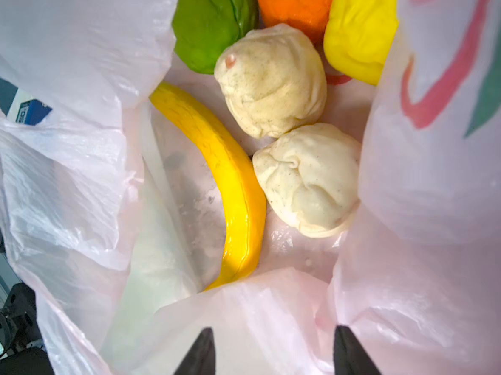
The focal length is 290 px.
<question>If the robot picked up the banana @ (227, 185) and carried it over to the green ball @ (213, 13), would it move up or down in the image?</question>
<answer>up</answer>
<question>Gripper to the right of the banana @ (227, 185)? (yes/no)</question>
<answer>Yes.</answer>
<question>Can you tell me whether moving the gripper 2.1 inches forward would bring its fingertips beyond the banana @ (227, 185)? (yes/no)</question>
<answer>No.</answer>
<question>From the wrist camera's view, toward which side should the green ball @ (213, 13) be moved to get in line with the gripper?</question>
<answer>right</answer>
